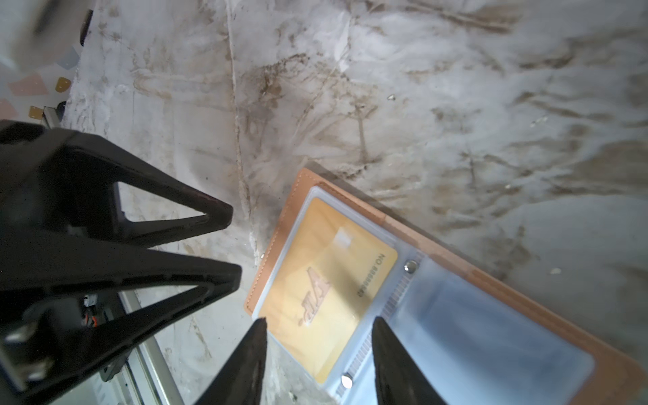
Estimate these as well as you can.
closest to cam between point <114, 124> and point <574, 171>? point <574, 171>
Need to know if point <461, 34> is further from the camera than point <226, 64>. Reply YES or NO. NO
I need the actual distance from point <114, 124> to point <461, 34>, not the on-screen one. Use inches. 13.9 inches
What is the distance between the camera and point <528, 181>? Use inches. 3.8 inches
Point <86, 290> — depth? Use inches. 2.7 inches
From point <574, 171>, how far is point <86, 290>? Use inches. 7.0 inches
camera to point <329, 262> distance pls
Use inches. 5.2 inches
